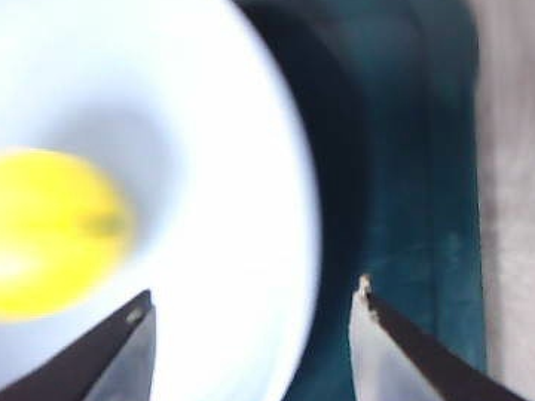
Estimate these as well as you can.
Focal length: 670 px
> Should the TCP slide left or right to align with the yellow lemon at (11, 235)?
left
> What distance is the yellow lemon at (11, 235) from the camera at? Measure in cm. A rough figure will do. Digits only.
19
